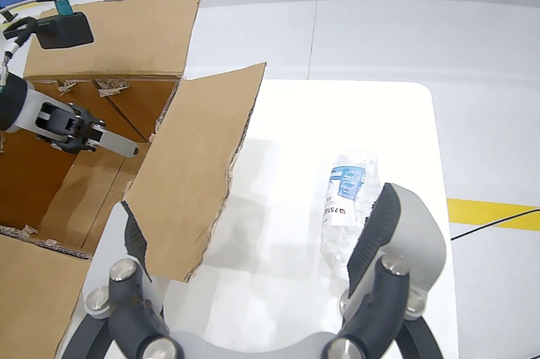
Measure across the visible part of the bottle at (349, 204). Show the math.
Actual size ≈ 17.8 cm
Edges: (334, 275), (362, 150)
Size in the image = √((362 − 334)² + (275 − 150)²) = 128 px
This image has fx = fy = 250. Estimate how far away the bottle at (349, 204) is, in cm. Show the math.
Depth = focal length × actual size ÷ size in the image = 250 × 17.8 ÷ 128 = 34.8 cm
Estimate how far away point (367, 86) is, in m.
0.48
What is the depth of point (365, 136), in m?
0.43
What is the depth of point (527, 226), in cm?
86.2
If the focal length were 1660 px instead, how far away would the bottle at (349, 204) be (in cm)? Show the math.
Depth = focal length × actual size ÷ size in the image = 1660 × 17.8 ÷ 128 = 230.8 cm
